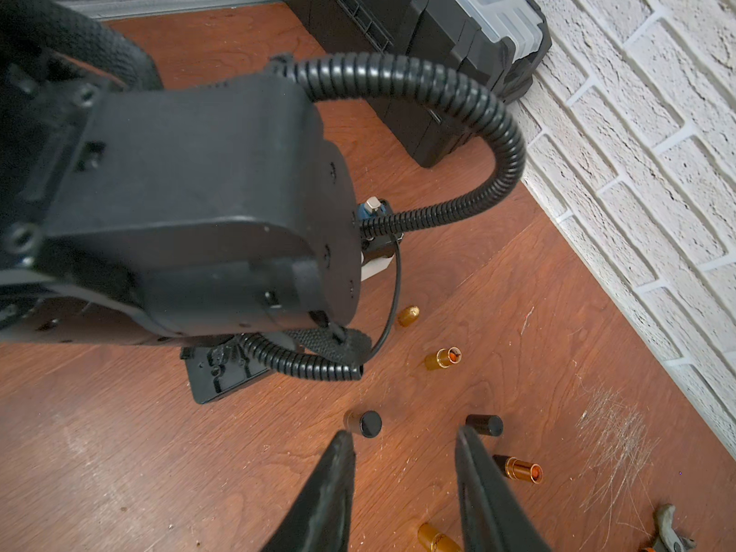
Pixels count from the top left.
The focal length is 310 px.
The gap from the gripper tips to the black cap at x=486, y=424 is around 0.276 meters.
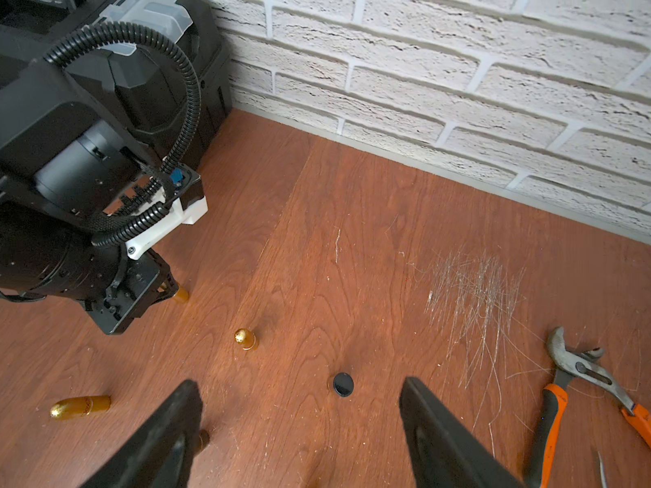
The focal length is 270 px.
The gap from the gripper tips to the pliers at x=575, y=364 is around 0.414 meters.
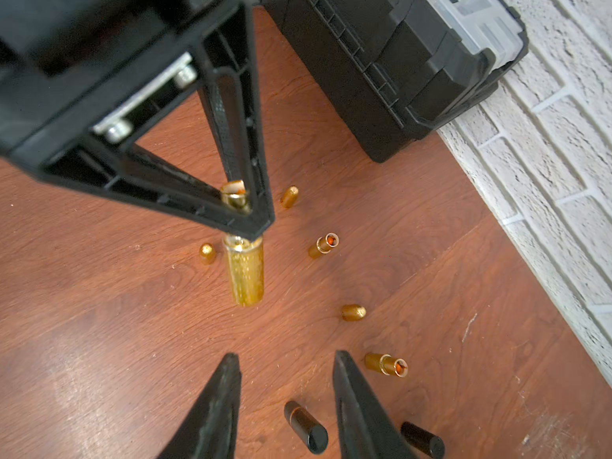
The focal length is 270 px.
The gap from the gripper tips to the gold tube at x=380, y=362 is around 0.255 meters.
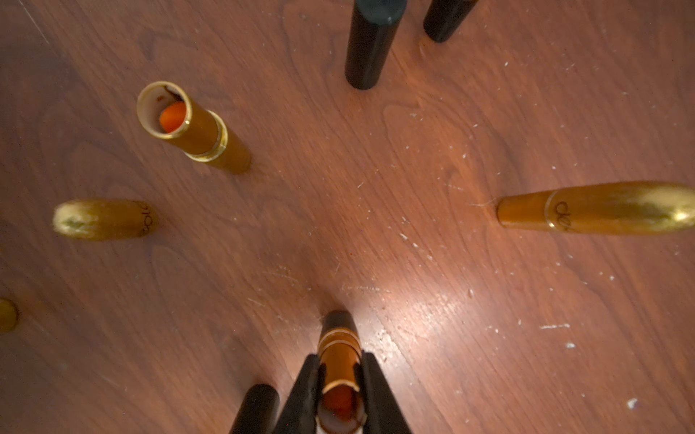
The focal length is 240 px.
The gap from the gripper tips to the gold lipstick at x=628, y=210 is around 0.116 meters.
